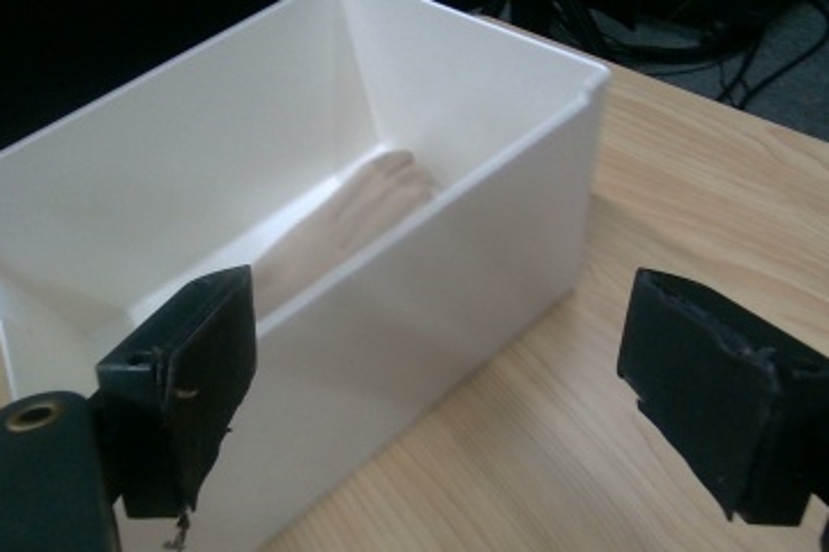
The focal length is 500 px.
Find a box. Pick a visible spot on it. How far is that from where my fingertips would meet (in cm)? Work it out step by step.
Where the fingertips would meet: at (427, 304), depth ≈ 11.2 cm
Box: at (454, 265), depth ≈ 20.8 cm
Ahead = object depth − fingertip depth = 20.8 − 11.2 = 9.6 cm
Right of the fingertips ≈ 1.9 cm
Down from the fingertips ≈ -1.1 cm
Distance = √(ahead² + right² + down²) = √(9.6² + 1.9² + (-1.1)²) = 9.8 cm
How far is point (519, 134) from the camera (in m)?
0.26
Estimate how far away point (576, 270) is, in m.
0.29
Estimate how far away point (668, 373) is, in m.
0.08
